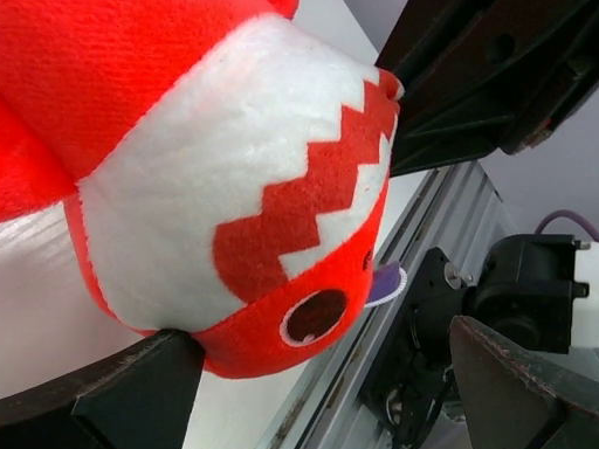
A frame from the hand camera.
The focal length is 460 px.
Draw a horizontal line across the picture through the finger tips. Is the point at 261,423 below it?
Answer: Yes
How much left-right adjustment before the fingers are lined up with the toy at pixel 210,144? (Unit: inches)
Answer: Left by 1 in
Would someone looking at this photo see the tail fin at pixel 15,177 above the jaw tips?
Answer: Yes
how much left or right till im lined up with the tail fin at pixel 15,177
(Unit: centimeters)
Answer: Left by 6 cm
